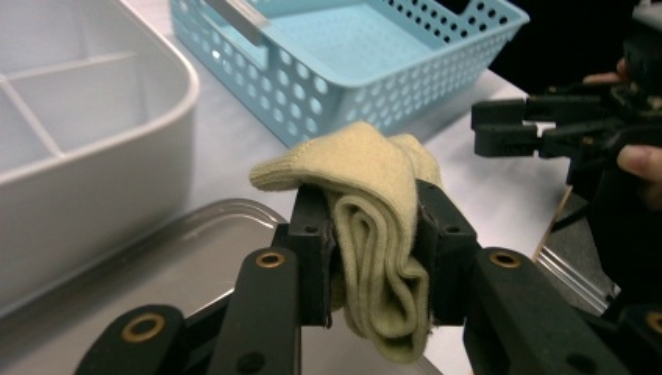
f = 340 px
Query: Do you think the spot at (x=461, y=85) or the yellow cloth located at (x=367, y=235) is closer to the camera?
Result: The yellow cloth located at (x=367, y=235)
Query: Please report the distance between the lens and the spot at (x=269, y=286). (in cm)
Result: Around 6.1 cm
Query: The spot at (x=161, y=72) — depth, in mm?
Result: Around 174 mm
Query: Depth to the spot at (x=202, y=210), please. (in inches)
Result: Around 7.6 in
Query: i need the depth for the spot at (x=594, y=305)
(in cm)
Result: Around 107.8 cm
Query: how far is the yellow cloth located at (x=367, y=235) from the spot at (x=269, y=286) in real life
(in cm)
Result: Around 3.0 cm
